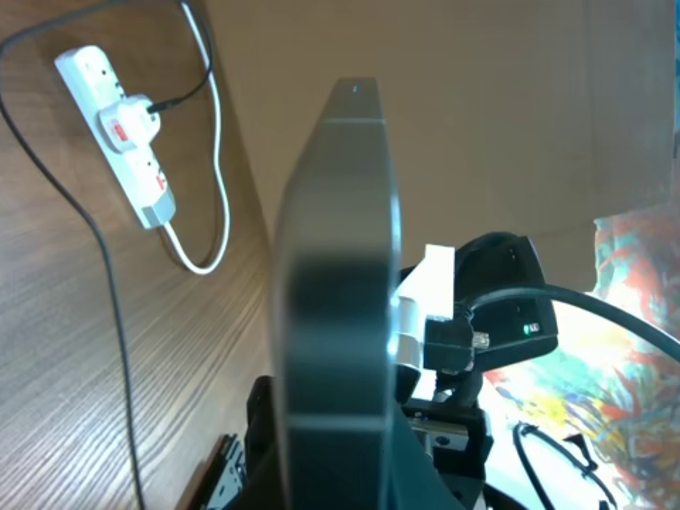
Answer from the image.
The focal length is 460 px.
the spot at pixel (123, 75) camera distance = 56.0 cm
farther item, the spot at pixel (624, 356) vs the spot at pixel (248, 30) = The spot at pixel (624, 356)
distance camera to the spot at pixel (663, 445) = 240.6 cm
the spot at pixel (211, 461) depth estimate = 62.4 cm
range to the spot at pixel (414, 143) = 83.8 cm
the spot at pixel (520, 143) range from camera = 81.3 cm
